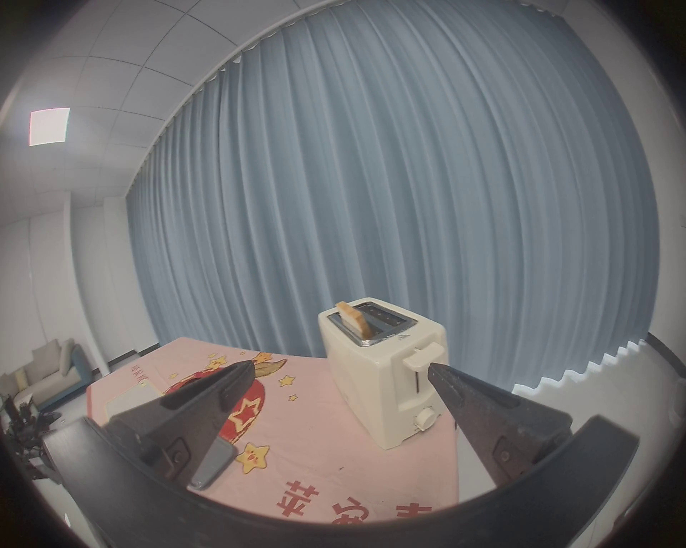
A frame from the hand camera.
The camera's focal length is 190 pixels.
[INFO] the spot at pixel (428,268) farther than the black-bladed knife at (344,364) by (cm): Not in this picture.
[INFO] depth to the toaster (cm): 18.2
